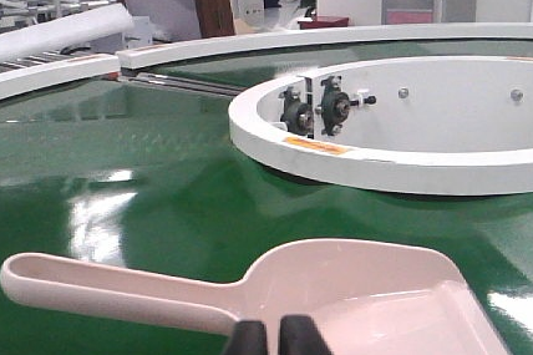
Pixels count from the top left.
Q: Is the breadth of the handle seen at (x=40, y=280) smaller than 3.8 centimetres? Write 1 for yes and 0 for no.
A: 1
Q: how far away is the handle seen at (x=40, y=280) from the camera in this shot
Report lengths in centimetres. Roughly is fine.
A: 31 centimetres
